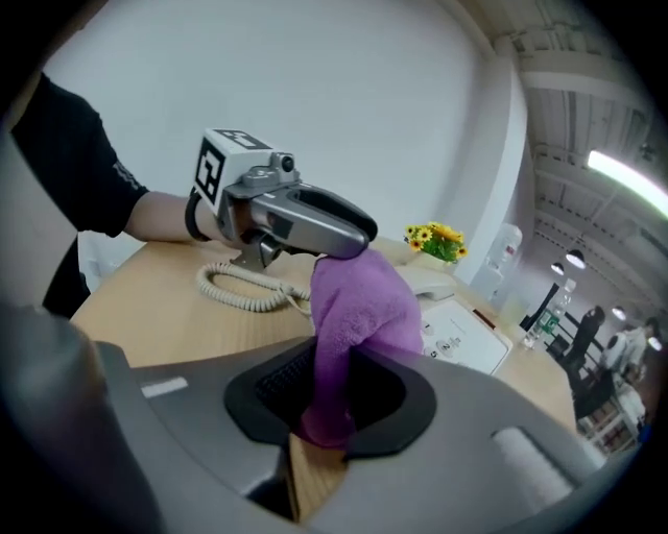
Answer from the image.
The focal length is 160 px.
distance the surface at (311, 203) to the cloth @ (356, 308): 13 centimetres
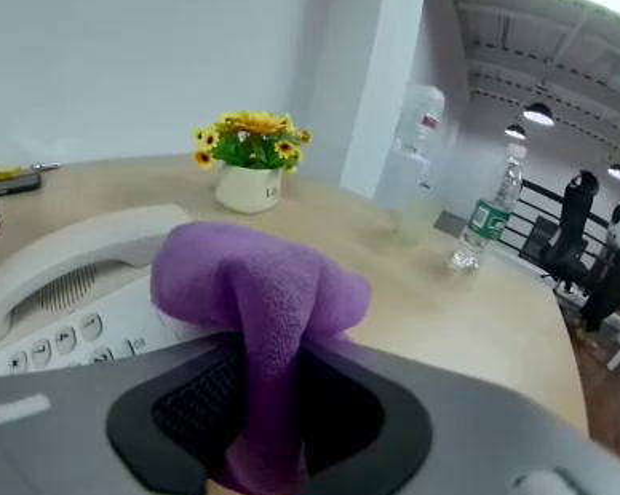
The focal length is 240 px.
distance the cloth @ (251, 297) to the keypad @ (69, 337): 12 centimetres
